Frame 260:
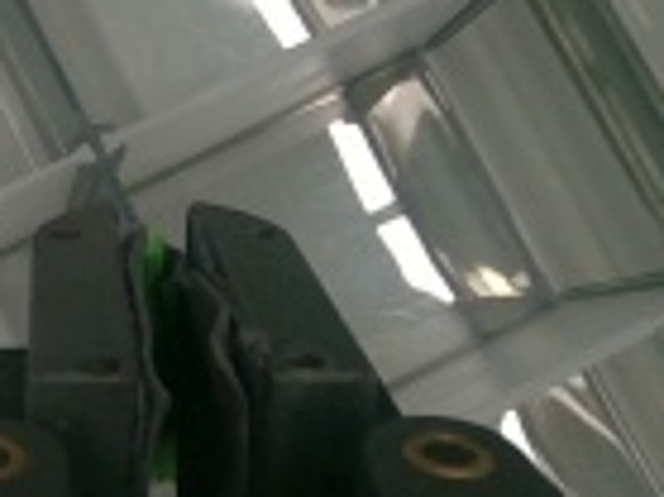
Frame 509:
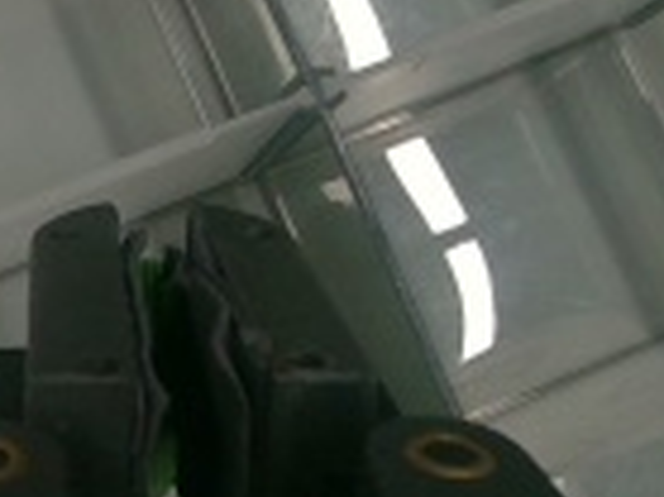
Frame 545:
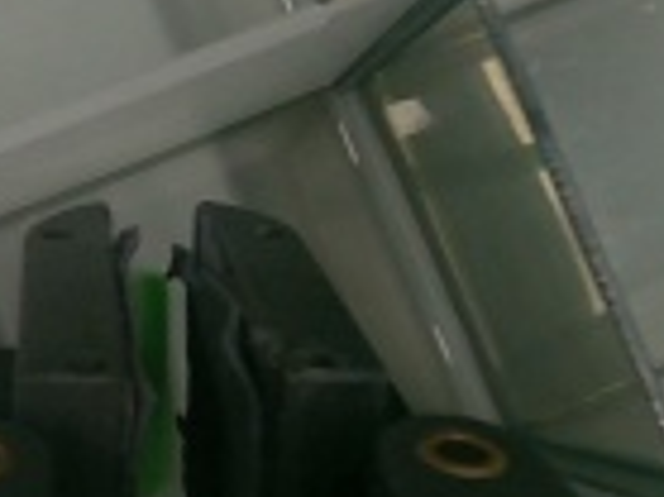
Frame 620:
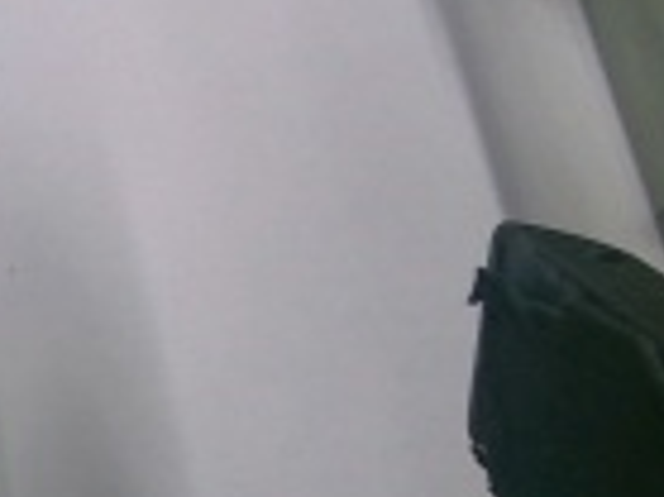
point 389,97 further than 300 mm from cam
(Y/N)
N
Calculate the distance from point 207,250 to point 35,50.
44 mm
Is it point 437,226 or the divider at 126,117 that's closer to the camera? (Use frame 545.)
the divider at 126,117
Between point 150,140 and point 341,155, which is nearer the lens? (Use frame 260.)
point 150,140
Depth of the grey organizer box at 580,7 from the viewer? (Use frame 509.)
140 mm
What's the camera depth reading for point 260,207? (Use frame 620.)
169 mm
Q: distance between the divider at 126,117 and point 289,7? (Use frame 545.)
44 mm
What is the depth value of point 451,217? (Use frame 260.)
178 mm
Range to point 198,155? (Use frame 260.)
164 mm
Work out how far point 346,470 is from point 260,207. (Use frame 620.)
42 mm
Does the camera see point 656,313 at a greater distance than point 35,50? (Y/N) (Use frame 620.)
N
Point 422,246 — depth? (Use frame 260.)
176 mm
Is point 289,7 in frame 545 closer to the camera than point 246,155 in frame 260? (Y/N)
Y
